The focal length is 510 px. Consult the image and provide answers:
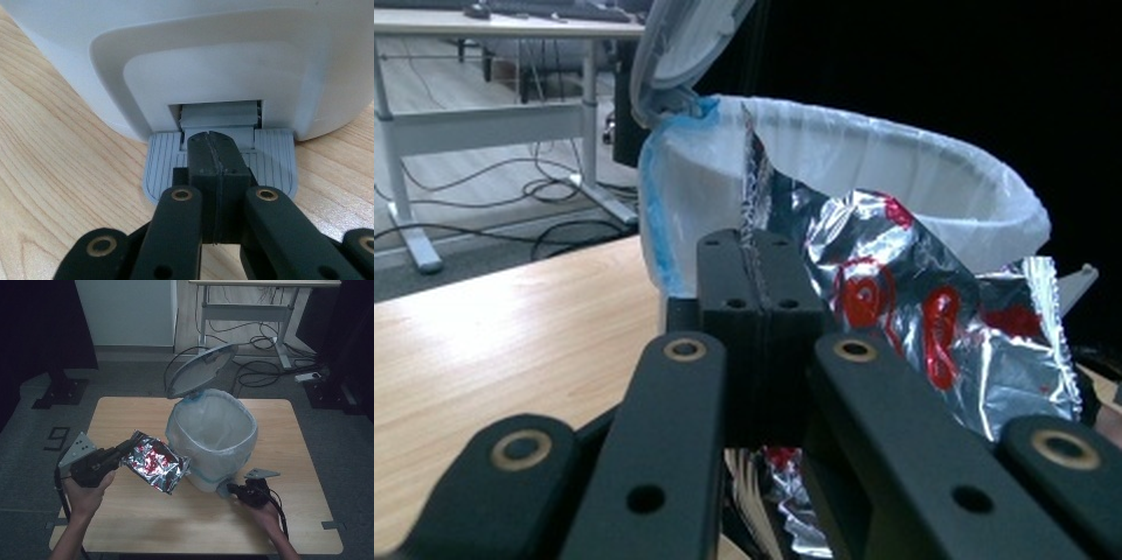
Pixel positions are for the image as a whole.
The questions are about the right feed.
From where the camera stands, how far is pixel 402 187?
165.5 centimetres

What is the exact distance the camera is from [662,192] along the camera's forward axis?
0.255 meters

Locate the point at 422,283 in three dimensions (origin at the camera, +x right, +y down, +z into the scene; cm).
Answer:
(-101.0, 1.1, 148.3)

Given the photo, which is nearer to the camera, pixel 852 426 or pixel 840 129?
pixel 852 426

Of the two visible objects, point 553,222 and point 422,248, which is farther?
point 553,222

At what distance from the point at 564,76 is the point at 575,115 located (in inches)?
58.55

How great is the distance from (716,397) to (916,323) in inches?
3.59

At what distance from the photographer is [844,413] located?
6.9 centimetres

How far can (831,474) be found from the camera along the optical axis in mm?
80

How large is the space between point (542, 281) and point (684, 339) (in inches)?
20.28

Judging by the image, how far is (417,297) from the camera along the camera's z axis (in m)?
0.485

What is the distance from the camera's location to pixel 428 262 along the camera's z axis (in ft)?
4.992

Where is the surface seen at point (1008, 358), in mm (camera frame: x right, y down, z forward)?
(68, 20, 138)

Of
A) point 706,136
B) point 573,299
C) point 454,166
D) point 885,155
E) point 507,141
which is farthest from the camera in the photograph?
point 454,166

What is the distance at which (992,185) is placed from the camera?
0.318m

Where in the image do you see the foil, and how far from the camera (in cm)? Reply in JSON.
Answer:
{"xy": [914, 308], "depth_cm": 14.4}

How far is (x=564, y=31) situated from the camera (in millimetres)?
1451

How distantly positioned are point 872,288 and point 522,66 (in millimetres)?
3511
